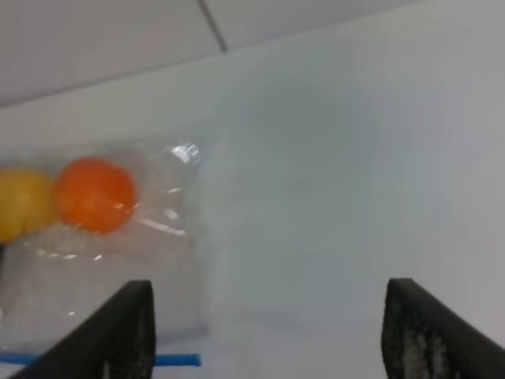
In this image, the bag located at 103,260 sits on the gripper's left.
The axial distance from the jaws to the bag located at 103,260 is 30.9 cm.
